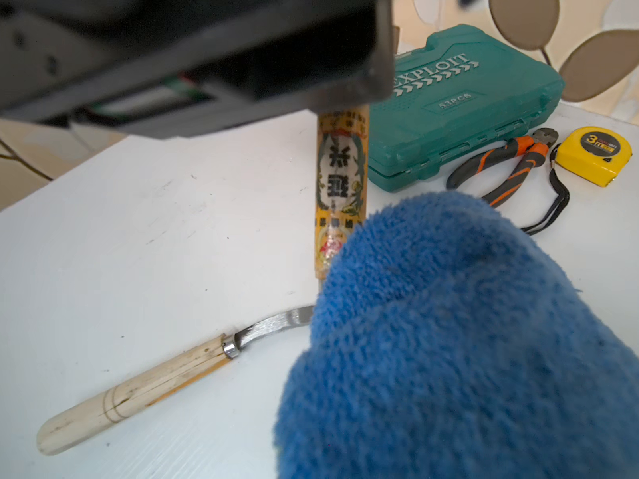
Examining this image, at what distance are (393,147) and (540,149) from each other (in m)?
0.170

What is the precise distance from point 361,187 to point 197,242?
255 millimetres

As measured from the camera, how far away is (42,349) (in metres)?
0.277

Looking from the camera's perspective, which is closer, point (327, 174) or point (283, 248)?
point (327, 174)

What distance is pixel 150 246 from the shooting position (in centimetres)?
32.1

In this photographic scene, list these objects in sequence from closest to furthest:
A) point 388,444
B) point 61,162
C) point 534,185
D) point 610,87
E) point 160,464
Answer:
point 388,444 → point 160,464 → point 534,185 → point 610,87 → point 61,162

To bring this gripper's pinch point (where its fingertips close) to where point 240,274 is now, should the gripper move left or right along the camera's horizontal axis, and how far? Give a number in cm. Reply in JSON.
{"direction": "left", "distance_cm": 8.8}

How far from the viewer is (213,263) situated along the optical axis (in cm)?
29.2

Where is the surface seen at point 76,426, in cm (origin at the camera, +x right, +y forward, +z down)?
(-16.9, 21.3, 12.3)

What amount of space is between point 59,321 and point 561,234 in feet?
1.604

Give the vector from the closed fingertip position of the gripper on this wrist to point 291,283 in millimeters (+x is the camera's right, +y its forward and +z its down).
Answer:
(-37, 167, -10)

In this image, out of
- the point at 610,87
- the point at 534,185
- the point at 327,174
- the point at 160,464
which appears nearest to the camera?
the point at 327,174

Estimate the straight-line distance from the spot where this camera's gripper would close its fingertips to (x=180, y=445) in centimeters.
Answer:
18.3

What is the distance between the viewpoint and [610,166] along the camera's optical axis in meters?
0.233

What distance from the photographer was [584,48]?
11.57 inches

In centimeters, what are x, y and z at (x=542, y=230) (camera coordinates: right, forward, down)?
(21.5, 23.6, -0.8)

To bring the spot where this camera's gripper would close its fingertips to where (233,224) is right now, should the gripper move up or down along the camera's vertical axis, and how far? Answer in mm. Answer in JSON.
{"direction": "up", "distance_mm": 65}

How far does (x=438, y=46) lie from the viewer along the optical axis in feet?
1.138

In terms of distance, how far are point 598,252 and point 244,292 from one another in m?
0.329

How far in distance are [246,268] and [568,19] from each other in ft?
1.533

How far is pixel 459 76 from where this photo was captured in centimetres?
30.1

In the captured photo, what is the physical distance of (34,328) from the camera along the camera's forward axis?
0.292 meters

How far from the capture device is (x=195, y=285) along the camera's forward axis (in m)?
0.282

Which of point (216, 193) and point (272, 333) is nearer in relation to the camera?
point (272, 333)

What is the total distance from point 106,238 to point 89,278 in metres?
0.048

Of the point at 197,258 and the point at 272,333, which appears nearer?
the point at 272,333

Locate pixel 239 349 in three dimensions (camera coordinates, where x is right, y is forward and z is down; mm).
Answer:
(-64, 232, 84)
